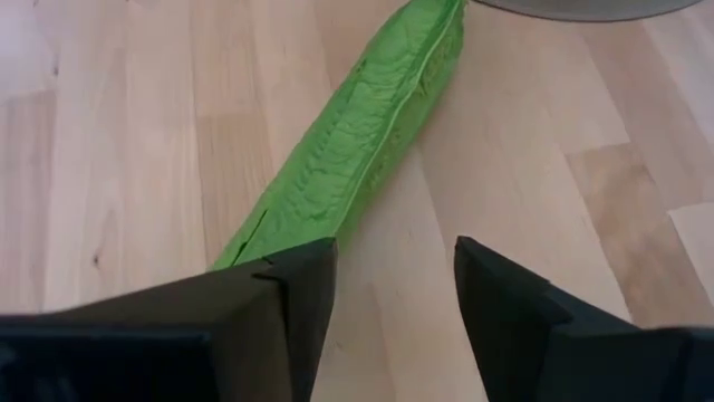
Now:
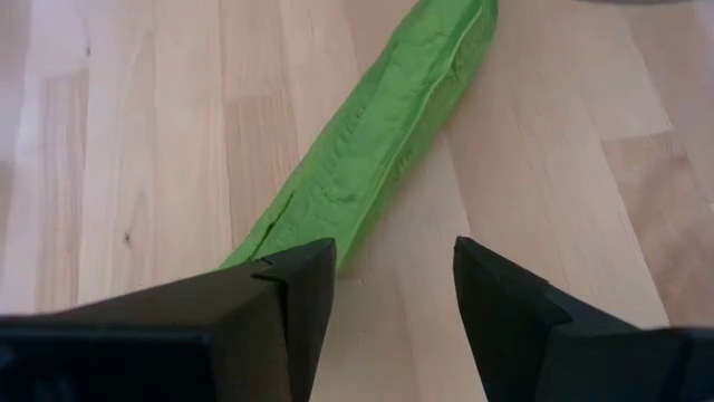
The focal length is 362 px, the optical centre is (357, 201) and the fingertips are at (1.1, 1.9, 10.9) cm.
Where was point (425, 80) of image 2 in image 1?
[394, 97]
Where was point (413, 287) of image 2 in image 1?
[389, 299]
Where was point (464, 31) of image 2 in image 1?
[431, 49]
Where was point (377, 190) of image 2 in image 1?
[348, 206]
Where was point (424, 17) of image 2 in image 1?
[392, 35]
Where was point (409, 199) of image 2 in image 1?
[382, 214]
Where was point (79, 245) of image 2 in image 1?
[44, 268]
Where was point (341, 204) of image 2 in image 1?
[313, 221]
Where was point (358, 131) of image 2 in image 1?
[329, 147]
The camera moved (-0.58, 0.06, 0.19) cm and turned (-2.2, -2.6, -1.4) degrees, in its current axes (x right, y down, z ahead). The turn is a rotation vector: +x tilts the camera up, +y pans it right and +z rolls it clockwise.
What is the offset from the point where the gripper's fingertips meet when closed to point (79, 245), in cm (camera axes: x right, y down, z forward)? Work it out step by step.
Same point in image 1: (44, 268)
Lens distortion: small
Without the rotation = (44, 268) rotated by (2.2, 2.6, 1.4) degrees = (72, 244)
Disparity in x = 72 - 79 = -7 px, too small to triangulate
Depth by eye: about 22.1 cm
Right of the camera: about -17.2 cm
Down from the camera: about 2.7 cm
Offset = (right, down, depth) - fingertips = (-17.2, 2.7, 22.1) - (1.1, 1.9, 10.9) = (-18.3, 0.8, 11.2) cm
Between the fingers? no
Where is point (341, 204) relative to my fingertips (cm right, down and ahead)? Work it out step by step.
Same point in image 1: (313, 221)
Lens distortion: small
Without the rotation = (313, 221) rotated by (2.2, 2.6, 1.4) degrees = (329, 206)
Disparity in x = 329 - 341 = -12 px
Pixels from centre = 329 - 357 = -28 px
Depth = (focal length * move right - pixels from centre * move ahead) / disparity = (362 * (-0.58) - (-28) * 0.19) / (-12) = (-209.96 - (-5.32)) / (-12) = -204.64 / (-12) = 17.1 cm
Right of the camera = (x - centre x) * depth / focal length = (341 - 357) * 17.1 / 362 = -0.8 cm
Down from the camera = (y - centre y) * depth / focal length = (204 - 201) * 17.1 / 362 = 0.1 cm
Offset = (right, down, depth) - fingertips = (-0.8, 0.1, 17.1) - (1.1, 1.9, 10.9) = (-1.9, -1.8, 6.2) cm
Between the fingers? no
